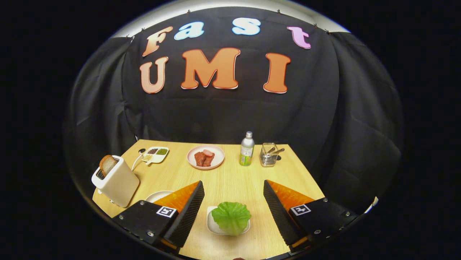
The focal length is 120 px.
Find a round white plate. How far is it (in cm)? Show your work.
Pixel: (211, 148)
Opposite edges: (186, 157), (224, 157)
Apparent span = 224 - 186 = 38 px
True span ≈ 21.2 cm
Distance = focal length · true span / apparent span = 120 · 21.2 / 38 = 66.9 cm
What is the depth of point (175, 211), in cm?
6.3
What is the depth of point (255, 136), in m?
0.832
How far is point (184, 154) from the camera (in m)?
0.672
